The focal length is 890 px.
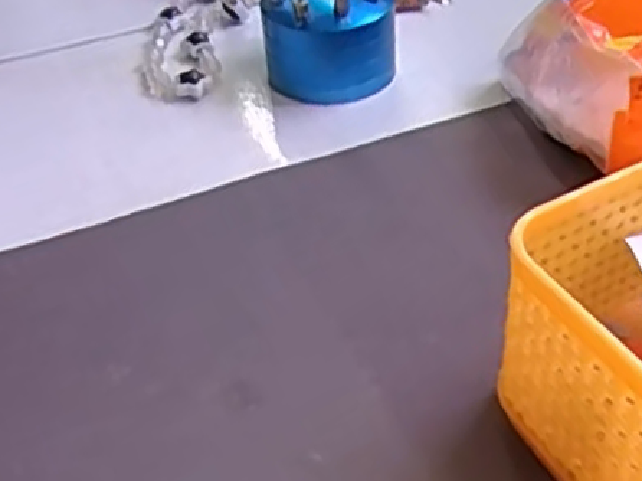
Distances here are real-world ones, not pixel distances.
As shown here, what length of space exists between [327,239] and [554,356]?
11.9 centimetres

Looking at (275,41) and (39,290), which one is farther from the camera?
(275,41)

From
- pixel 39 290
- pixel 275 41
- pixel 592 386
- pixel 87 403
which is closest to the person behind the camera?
pixel 592 386

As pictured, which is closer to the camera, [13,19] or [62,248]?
[62,248]

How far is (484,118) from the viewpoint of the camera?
14.56 inches

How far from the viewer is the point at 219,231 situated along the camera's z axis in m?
0.326

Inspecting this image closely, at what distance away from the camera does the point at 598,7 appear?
31.1 centimetres

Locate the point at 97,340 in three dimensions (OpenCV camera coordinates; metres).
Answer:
(-0.071, 0.031, 0.288)

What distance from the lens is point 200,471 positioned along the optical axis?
25.1 cm

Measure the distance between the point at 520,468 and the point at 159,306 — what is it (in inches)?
4.93

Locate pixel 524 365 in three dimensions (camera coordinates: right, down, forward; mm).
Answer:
(53, 32, 232)

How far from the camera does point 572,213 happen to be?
23.1cm

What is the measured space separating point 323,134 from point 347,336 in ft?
0.437

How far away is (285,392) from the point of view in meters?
0.270

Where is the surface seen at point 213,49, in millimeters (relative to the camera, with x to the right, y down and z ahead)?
(-51, -91, 422)

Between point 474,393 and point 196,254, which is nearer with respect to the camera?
point 474,393

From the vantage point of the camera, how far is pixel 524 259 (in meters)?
0.215

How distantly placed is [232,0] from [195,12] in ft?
0.075

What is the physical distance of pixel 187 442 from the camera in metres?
0.258

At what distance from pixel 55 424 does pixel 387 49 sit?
0.210m

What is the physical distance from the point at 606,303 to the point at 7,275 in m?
0.203

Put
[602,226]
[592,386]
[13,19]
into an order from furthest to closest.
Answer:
[13,19]
[602,226]
[592,386]

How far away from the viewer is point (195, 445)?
0.847 ft
